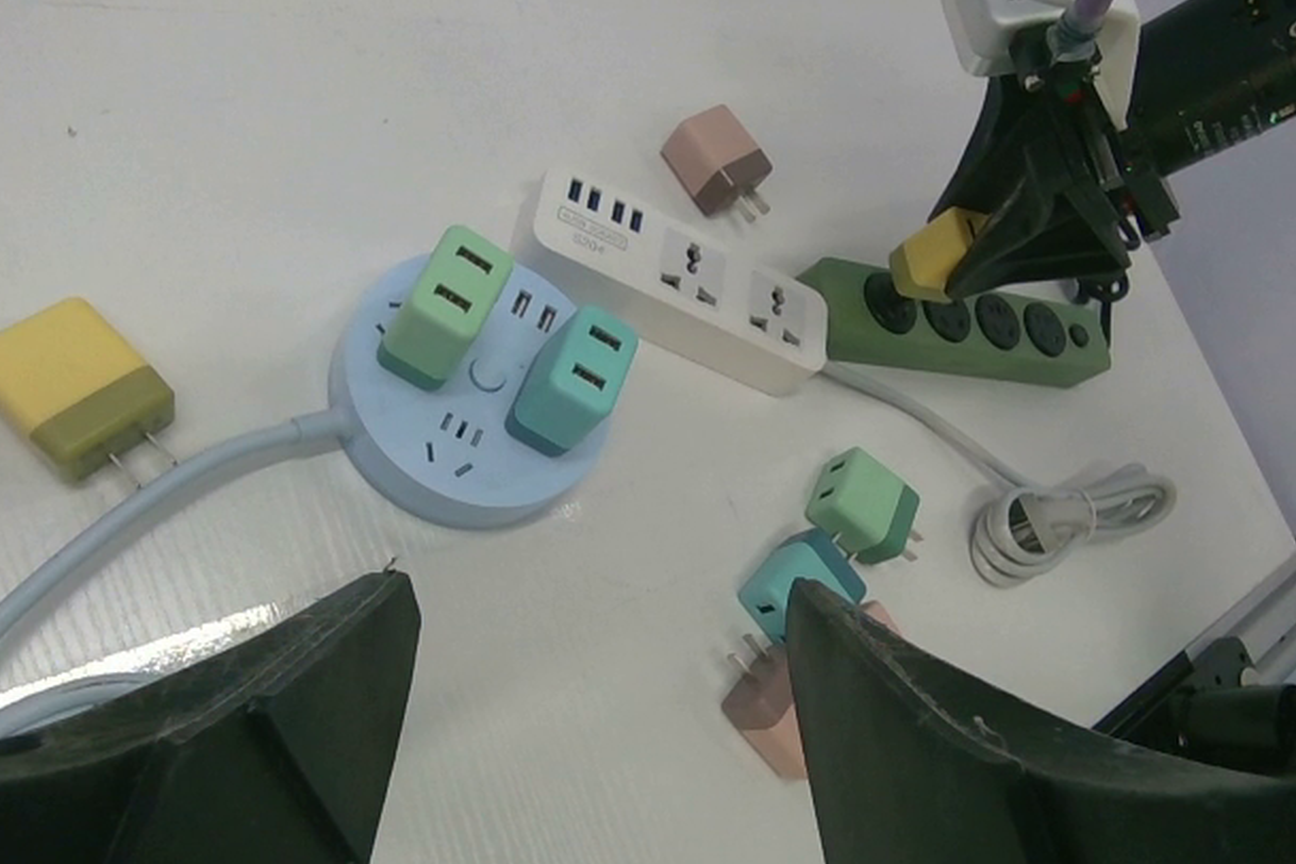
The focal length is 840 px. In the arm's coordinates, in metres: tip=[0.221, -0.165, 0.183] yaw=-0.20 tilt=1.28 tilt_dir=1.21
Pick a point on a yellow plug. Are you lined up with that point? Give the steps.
Yellow plug: at (69, 384)
Going straight down, the gripper lands at: (383, 691)
Error right in the image: about -0.109 m
Error up in the image: about 0.081 m
Image right, in the arm's axes = (cos(yaw), sin(yaw)) = (cos(-0.20), sin(-0.20)) = (0.980, -0.199)
Image up, in the arm's axes = (-sin(yaw), cos(yaw)) = (0.199, 0.980)
Move = error right * image right + error up * image up = -0.109 * (0.980, -0.199) + 0.081 * (0.199, 0.980) = (-0.091, 0.101) m
New position = tip + move = (0.221, -0.165) + (-0.091, 0.101) = (0.130, -0.064) m
Distance to move = sqrt((-0.091)^2 + 0.101^2) = 0.136 m
Lined up (within 0.02 m)? 0.136 >= 0.02, so no
